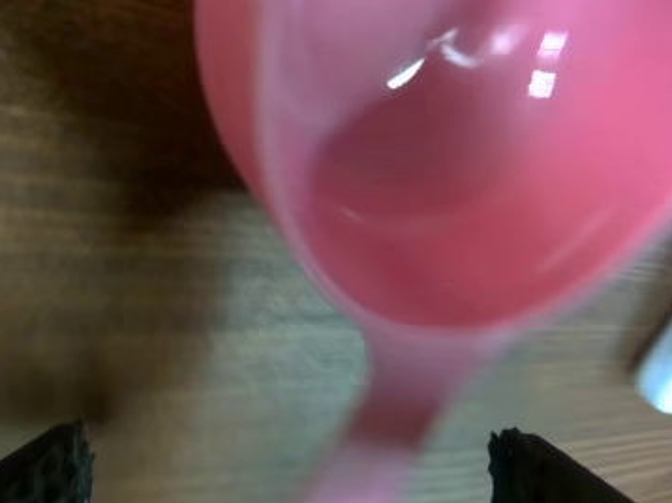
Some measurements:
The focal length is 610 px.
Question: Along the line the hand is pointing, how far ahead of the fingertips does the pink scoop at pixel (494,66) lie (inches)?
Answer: About 1.0 inches

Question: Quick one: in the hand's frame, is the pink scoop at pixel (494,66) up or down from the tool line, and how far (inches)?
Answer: Up 2.2 inches

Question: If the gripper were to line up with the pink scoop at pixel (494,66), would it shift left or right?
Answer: Right

